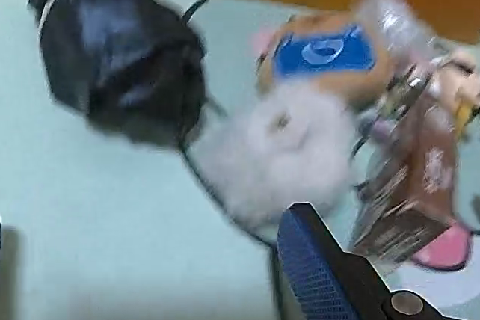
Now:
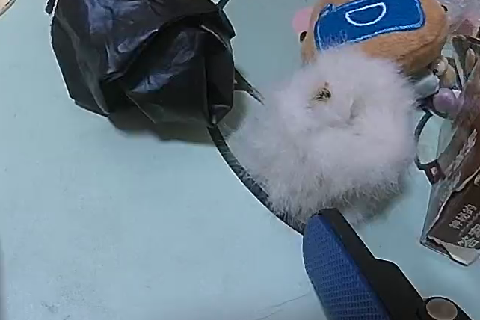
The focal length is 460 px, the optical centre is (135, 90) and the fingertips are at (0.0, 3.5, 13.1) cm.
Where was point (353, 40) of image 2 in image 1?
[309, 73]
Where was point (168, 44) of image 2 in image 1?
[154, 63]
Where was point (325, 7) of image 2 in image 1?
[285, 36]
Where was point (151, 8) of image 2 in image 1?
[142, 29]
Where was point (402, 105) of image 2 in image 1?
[346, 135]
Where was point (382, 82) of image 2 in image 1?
[332, 115]
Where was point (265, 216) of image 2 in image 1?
[223, 220]
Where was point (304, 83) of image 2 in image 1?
[266, 111]
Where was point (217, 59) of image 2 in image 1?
[194, 81]
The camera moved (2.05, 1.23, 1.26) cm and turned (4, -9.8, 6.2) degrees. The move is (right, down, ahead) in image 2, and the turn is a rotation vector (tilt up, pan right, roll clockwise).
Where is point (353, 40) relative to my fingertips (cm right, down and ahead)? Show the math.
Same point in image 1: (309, 73)
Lens distortion: too large to triangulate
Depth ≈ 13.8 cm
Right of the camera ≈ 7.1 cm
Down from the camera ≈ -1.6 cm
From the fingertips = (right, down, depth) - fingertips = (7.1, -1.6, 13.8) - (0.0, 3.5, 13.1) = (7.1, -5.1, 0.7) cm
Between the fingers? no
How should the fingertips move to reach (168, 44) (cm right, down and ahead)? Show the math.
Same point in image 1: (154, 63)
Lens distortion: small
Corrected for the turn = (154, 63) rotated by (-4, 9.8, -6.2) degrees = (233, 89)
Disparity in x = 233 - 168 = 65 px
Pixels from centre = 233 - 135 = 98 px
Depth = (focal length * move right - pixels from centre * move ahead) / disparity = (460 * 2.05 - 98 * 1.26) / 65 = (943 - 123.48) / 65 = 819.52 / 65 = 12.6 cm
Right of the camera = (x - centre x) * depth / focal length = (168 - 135) * 12.6 / 460 = 0.9 cm
Down from the camera = (y - centre y) * depth / focal length = (44 - 90) * 12.6 / 460 = -1.3 cm
From the fingertips = (right, down, depth) - fingertips = (0.9, -1.3, 12.6) - (0.0, 3.5, 13.1) = (0.9, -4.8, -0.5) cm
Between the fingers? no
